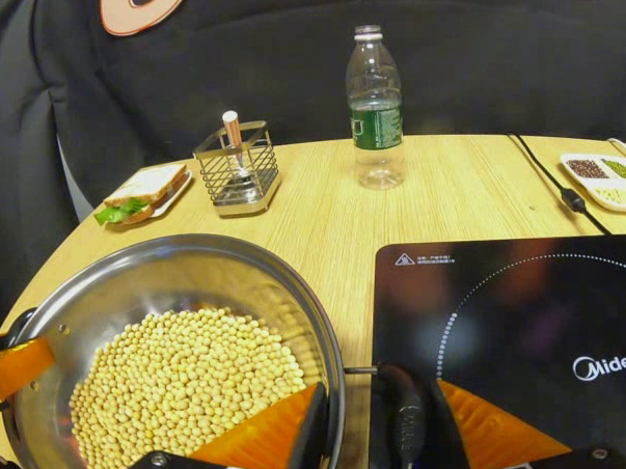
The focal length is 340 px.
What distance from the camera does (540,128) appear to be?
0.561m

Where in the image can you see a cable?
(553,181)

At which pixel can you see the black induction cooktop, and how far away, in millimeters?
(569,320), 161 millimeters

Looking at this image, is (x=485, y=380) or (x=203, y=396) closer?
(x=485, y=380)

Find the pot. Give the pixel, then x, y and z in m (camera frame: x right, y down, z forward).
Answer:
(154, 274), at (-0.146, 0.039, 0.278)

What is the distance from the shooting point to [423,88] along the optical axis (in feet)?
1.856

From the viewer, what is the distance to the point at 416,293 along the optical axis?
212mm

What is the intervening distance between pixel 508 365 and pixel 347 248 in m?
0.220

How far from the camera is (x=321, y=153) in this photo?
57.2 centimetres

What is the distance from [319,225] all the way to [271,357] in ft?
0.675

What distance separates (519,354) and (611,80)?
754 millimetres

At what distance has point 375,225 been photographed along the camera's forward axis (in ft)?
1.218

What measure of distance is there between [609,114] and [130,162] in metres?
1.237

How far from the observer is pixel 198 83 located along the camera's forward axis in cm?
62.1

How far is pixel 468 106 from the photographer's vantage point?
1.875 feet

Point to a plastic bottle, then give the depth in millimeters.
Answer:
[376, 108], 364 millimeters

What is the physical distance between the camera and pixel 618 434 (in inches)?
3.39

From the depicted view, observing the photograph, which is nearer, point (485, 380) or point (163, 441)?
point (485, 380)

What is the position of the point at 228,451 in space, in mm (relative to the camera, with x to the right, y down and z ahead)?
(-32, 79, 85)

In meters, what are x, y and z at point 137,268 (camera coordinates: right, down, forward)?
(-0.161, 0.032, 0.272)

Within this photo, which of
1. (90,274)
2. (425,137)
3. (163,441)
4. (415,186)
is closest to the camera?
(163,441)
